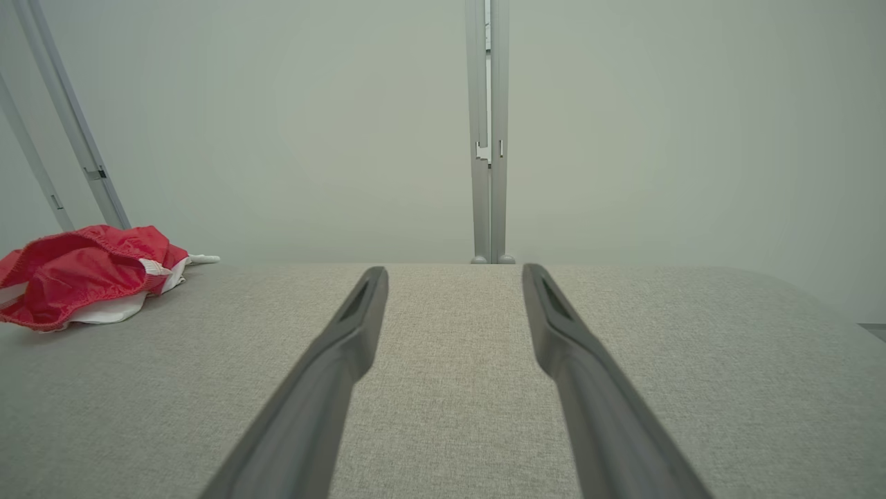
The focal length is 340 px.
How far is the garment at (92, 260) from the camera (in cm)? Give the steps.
Real size ≈ 12.3 cm
Opposite edges: (87, 226), (101, 322)
Size in the image = √((101 − 87)² + (322 − 226)²) = 97 px
Depth = focal length × real size / size in the image = 340 × 12.3 / 97 = 43.1 cm
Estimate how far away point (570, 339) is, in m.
0.079
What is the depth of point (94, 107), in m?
0.804
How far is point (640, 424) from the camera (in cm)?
6.0
